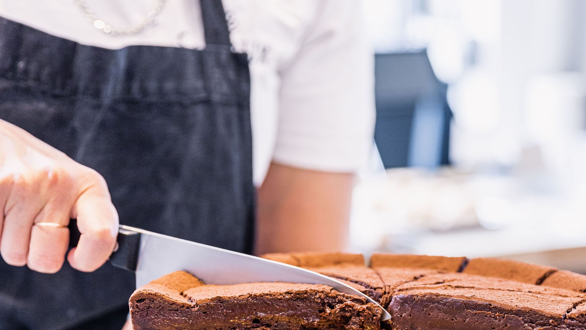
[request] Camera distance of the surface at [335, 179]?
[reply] Approximately 110.0 centimetres.
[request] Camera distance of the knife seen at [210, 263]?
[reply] Approximately 86.2 centimetres.
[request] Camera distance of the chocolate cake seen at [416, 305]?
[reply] Approximately 83.6 centimetres.
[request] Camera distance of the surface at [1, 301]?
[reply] Approximately 97.5 centimetres.
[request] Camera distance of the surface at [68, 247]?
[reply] Approximately 84.3 centimetres.
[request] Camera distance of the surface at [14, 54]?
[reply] Approximately 93.8 centimetres.
